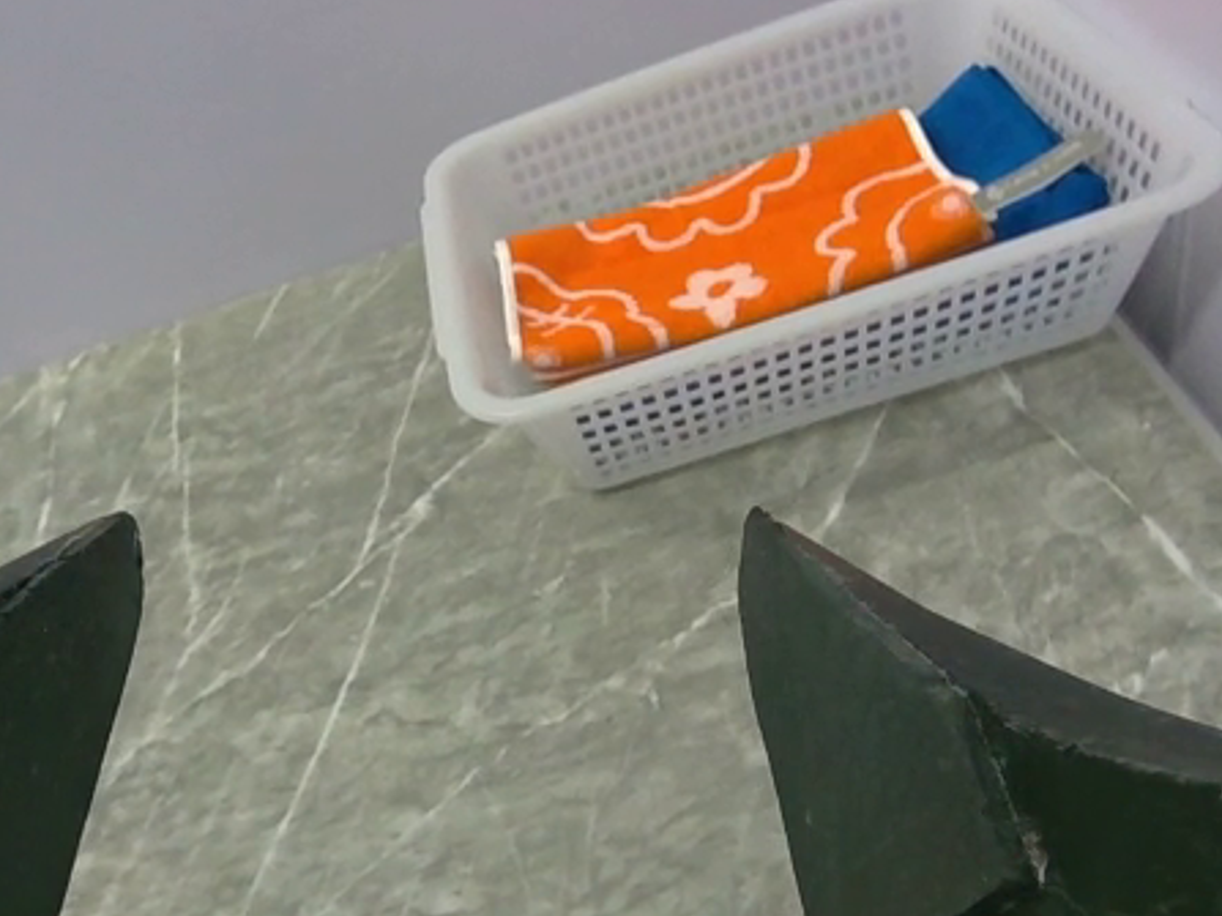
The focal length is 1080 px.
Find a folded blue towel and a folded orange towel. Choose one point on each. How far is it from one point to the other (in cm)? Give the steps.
Folded blue towel: pixel (999, 118), depth ≈ 56.6 cm
Folded orange towel: pixel (725, 258), depth ≈ 57.8 cm
Gap across the image ≈ 16.0 cm
Depth gap = 57.8 − 56.6 = 1.2 cm
Straight-line distance = √(gap across the image² + depth gap²) = √(16.0² + 1.2²) = 16.0 cm
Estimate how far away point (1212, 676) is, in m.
0.40
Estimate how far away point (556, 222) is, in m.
0.68
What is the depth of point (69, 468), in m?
0.75
